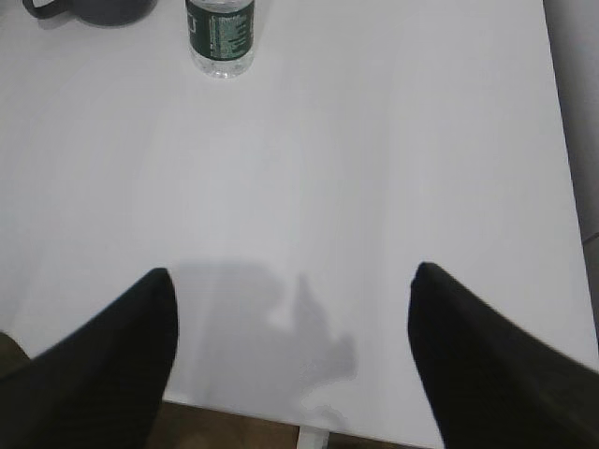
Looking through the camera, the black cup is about 401 millimetres away.
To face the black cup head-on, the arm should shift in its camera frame up.
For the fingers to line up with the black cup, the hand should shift 156 millimetres left.
